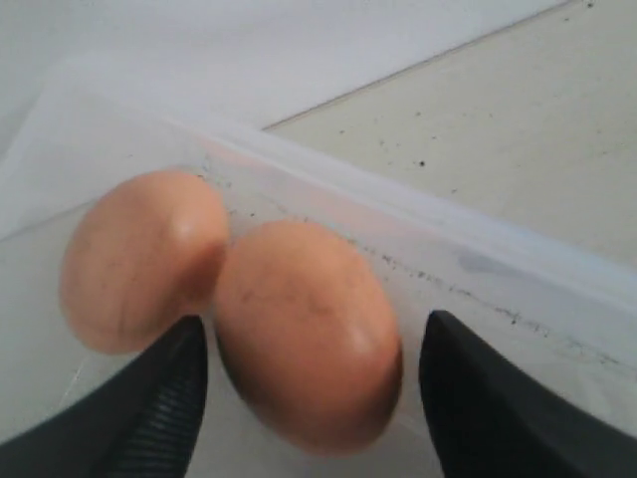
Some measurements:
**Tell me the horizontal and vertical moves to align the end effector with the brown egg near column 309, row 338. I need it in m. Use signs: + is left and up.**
(0.001, 0.014)

